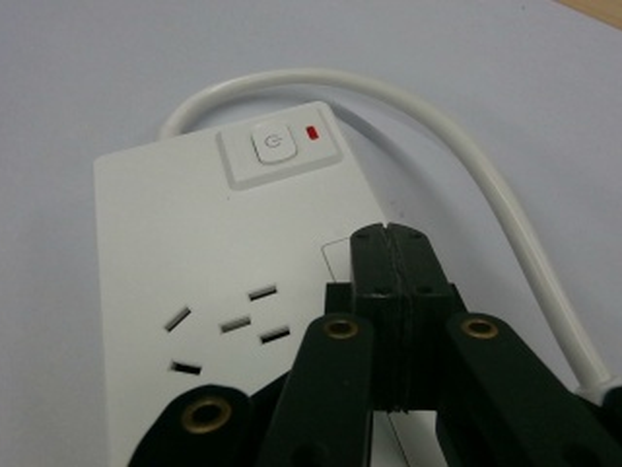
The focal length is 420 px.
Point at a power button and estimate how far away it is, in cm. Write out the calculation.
Position in the image: (273, 143)
Endpoints: (257, 147), (290, 136)
Span in the image = sqrt((290 - 257)^2 + (147 - 136)^2) = 35 px
True span: about 1.2 cm
Depth = focal length * true span / span in the image = 420 * 1.2 / 35 = 14.4 cm
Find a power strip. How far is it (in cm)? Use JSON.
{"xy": [234, 203], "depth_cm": 13.1}
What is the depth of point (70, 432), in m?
0.12
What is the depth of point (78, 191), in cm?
16.5
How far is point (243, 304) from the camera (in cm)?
11.3
